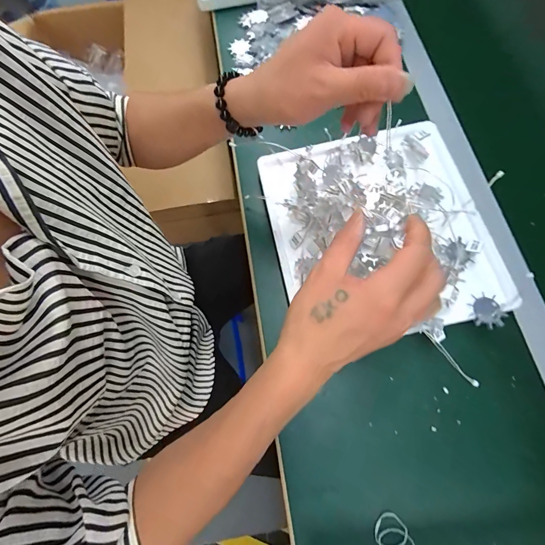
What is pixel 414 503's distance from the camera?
0.304 meters

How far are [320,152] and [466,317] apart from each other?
0.276m

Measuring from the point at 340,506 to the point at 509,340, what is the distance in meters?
0.259

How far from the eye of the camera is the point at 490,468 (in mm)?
313

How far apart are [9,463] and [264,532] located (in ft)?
3.173

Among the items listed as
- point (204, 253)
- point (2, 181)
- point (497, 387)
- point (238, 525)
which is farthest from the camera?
point (238, 525)

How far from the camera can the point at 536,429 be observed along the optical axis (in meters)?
0.325

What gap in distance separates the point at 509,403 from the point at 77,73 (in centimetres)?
55.4

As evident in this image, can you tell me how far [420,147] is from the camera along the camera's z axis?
415 mm

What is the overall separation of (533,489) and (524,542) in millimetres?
47

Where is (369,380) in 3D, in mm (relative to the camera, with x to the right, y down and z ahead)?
(109, 121, 348)

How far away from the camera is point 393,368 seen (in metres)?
0.349

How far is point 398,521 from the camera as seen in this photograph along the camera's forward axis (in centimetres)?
30.1

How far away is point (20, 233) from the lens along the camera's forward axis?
0.202 meters

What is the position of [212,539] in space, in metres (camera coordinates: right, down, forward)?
(-0.170, 0.761, 0.882)

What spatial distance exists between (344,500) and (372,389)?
11.4 cm

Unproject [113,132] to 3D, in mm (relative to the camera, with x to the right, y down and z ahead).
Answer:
(-176, -155, 343)

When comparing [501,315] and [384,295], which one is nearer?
[384,295]

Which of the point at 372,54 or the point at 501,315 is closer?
the point at 372,54

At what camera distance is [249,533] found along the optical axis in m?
0.897

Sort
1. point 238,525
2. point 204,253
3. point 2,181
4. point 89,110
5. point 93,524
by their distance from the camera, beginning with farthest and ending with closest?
point 238,525, point 204,253, point 89,110, point 93,524, point 2,181

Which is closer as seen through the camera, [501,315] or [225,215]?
[501,315]

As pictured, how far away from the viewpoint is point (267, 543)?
0.898m
